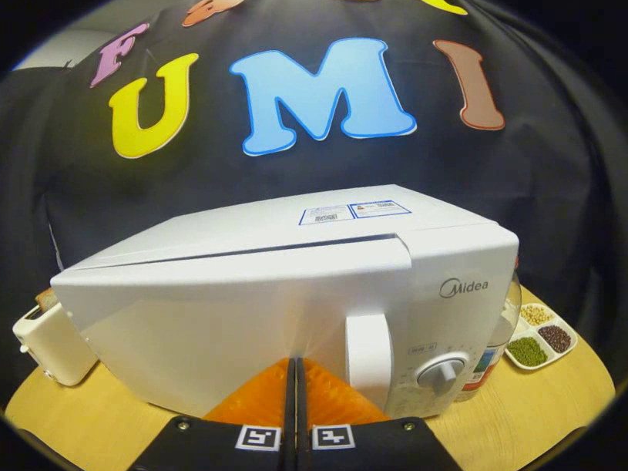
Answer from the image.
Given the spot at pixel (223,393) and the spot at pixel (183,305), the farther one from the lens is the spot at pixel (223,393).
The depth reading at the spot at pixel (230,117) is 18.0 inches.
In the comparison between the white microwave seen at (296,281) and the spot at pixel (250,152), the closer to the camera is the white microwave seen at (296,281).
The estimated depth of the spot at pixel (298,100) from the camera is 17.1 inches.
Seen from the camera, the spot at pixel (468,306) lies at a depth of 4.4 inches.
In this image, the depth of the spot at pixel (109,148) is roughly 18.8 inches.
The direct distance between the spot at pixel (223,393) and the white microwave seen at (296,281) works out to 5.6 inches.
